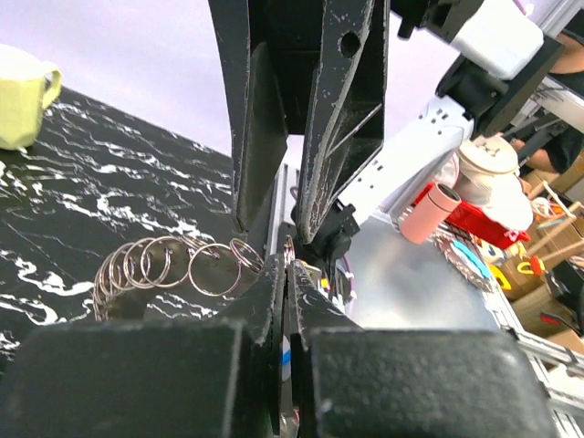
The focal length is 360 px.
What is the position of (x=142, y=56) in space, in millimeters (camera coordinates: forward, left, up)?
(653, 279, 308)

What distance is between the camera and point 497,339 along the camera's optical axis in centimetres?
3.4

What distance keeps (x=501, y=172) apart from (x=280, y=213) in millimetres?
606

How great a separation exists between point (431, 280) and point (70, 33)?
83.1cm

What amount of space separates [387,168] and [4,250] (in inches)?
17.79

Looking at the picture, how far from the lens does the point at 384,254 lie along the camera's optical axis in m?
0.724

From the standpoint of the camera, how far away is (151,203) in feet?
1.744

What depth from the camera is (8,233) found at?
395 millimetres

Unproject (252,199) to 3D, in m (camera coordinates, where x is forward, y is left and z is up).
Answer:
(0.167, 0.019, 0.011)

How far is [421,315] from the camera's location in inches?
24.89

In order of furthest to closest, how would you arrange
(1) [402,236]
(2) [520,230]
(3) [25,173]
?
(2) [520,230] > (1) [402,236] > (3) [25,173]

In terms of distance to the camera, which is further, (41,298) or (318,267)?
(318,267)

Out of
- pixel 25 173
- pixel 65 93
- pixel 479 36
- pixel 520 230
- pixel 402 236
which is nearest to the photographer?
pixel 479 36

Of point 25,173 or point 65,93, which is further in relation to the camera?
point 65,93

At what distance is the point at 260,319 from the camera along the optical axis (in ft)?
0.267

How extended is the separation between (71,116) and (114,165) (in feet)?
0.444

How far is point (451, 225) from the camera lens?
3.258ft

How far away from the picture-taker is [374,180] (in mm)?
461

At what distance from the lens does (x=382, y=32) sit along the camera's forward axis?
15.2 cm

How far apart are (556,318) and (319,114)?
2.531 meters

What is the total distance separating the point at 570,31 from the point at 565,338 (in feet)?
6.053

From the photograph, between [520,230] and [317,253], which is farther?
[520,230]

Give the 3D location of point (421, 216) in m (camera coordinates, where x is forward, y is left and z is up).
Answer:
(0.784, -0.282, 0.012)
